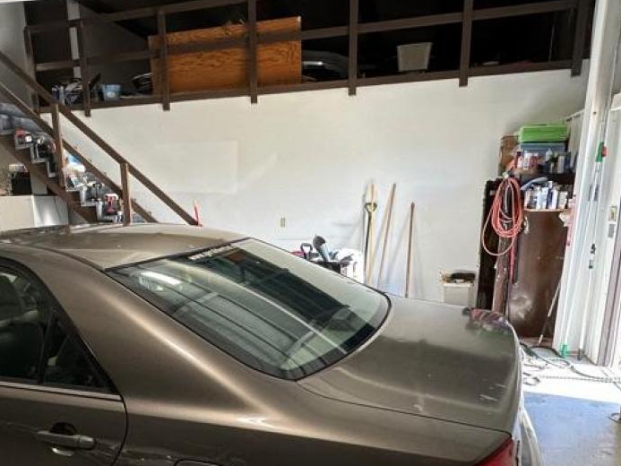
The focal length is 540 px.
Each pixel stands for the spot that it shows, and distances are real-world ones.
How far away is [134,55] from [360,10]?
14.6ft

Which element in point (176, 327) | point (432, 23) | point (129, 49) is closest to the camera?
point (176, 327)

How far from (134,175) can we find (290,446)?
20.2 ft

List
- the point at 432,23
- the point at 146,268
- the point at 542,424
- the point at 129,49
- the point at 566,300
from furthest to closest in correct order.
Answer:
the point at 129,49 > the point at 432,23 > the point at 566,300 > the point at 542,424 > the point at 146,268

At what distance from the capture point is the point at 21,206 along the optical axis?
702 centimetres

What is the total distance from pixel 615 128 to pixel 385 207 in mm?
2652

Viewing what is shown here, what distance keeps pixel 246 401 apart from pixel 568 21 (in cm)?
690

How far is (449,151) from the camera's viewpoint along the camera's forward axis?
6.91 m

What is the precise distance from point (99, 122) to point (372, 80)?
3717 millimetres

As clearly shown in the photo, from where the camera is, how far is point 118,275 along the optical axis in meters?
1.53

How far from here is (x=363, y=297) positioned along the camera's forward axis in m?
2.13

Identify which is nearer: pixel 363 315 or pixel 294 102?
pixel 363 315

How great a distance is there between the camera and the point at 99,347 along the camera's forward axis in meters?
1.36

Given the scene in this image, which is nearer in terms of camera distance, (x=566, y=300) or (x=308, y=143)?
(x=566, y=300)

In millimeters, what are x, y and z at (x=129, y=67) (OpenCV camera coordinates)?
(-3461, -2998, 10318)

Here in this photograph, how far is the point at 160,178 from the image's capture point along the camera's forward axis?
24.5 feet

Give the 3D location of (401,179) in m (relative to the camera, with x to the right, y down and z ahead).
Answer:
(1.06, -0.58, 7.00)

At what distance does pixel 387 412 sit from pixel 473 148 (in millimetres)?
6046

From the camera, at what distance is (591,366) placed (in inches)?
187

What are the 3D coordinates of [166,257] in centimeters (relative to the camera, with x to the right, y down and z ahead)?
(-49, 9, 176)

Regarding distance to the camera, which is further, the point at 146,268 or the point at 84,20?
the point at 84,20

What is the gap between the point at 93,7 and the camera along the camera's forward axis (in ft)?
30.0

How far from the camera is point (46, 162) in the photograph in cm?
713
